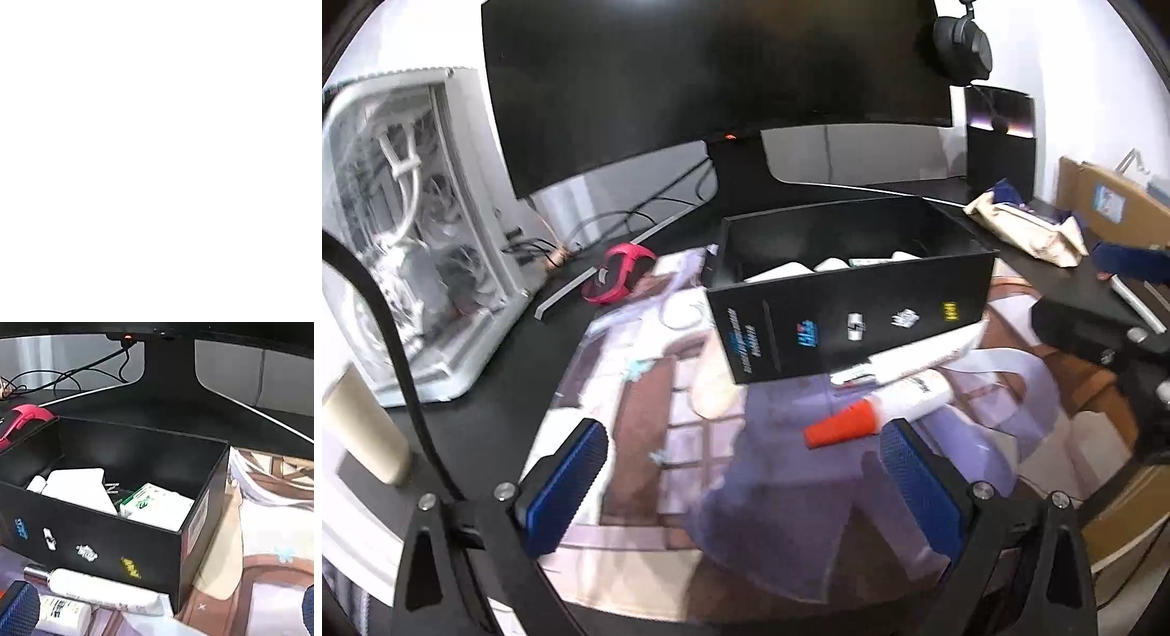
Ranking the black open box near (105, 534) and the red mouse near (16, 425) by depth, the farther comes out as the red mouse.
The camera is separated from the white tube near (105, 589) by 19 centimetres.
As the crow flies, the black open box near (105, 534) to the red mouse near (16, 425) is 30 centimetres.
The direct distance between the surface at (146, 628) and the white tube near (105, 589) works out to 4 centimetres.
